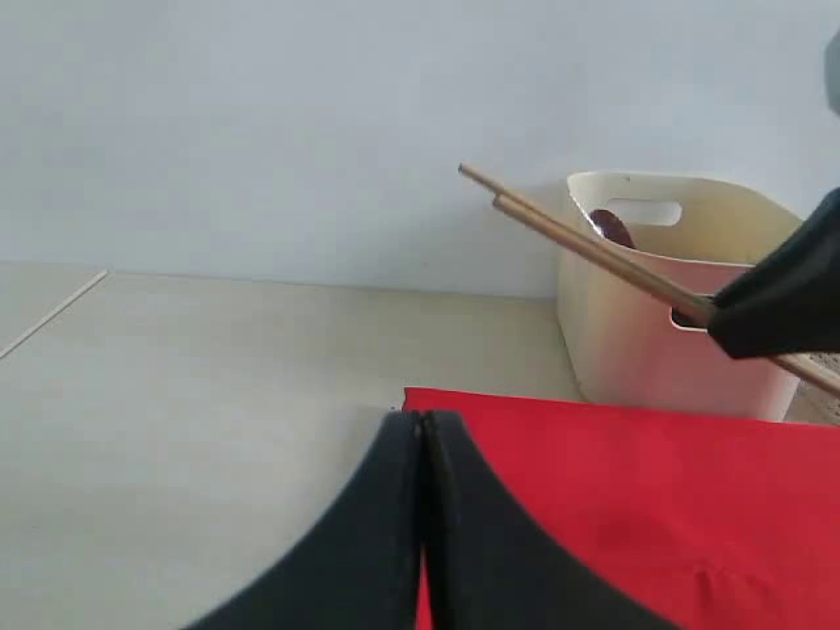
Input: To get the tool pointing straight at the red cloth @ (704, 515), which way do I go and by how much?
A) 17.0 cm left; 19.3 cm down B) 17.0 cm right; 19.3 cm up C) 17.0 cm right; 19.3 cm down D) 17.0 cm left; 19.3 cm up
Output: C
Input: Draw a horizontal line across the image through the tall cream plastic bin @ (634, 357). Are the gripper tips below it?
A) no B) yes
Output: B
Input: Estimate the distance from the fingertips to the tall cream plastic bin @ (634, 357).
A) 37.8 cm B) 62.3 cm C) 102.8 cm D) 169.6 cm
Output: A
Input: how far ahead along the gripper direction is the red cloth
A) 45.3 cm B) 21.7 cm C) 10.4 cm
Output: B
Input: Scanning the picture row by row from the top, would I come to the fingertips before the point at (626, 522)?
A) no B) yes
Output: B
